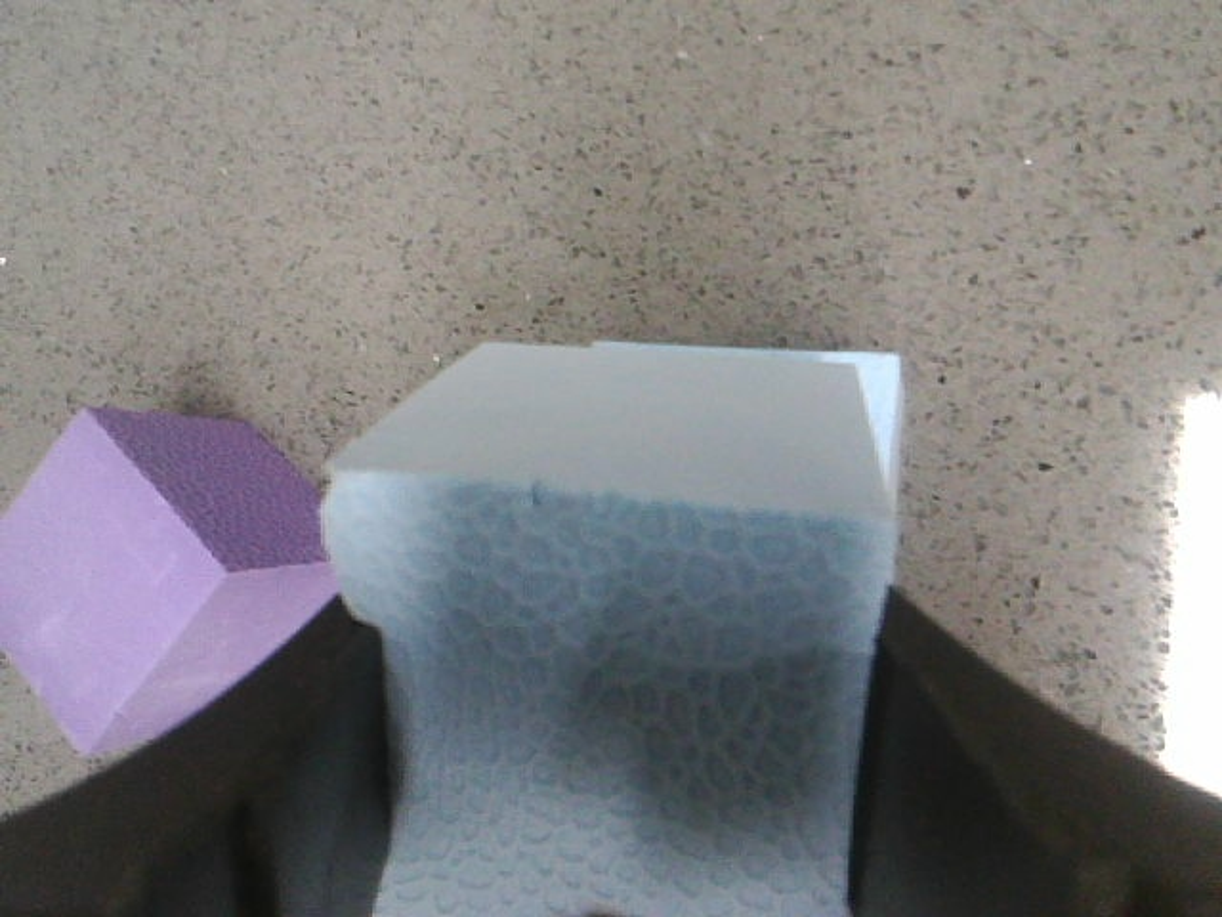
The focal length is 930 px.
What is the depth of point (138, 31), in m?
0.32
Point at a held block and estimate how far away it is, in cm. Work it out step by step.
Pixel: (621, 633)
Opposite edges: (379, 630), (879, 630)
Span in the image = 879 - 379 = 500 px
Real span ≈ 5.0 cm
Depth = focal length * real span / span in the image = 930 * 5.0 / 500 = 9.3 cm
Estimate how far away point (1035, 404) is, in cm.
21.8
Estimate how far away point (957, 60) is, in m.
0.23
